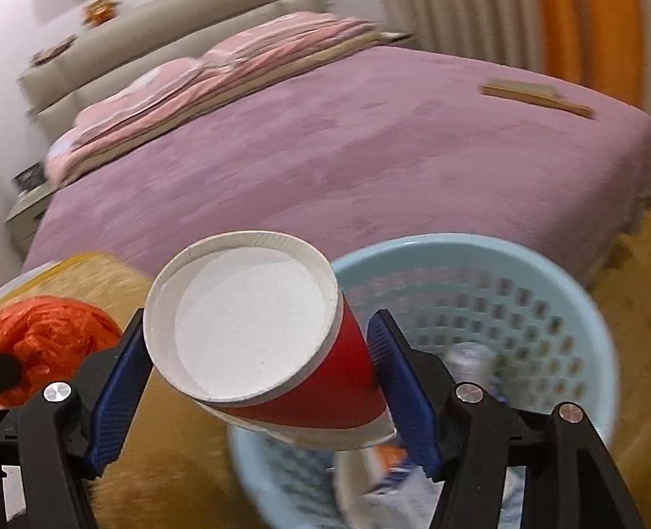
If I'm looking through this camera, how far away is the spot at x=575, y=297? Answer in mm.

235

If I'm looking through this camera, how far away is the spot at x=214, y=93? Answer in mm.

1442

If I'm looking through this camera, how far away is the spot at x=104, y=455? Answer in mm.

62

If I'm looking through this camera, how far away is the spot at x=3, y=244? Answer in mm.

1608

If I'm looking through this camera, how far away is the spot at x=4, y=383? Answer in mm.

130

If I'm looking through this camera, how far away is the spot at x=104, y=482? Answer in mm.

190

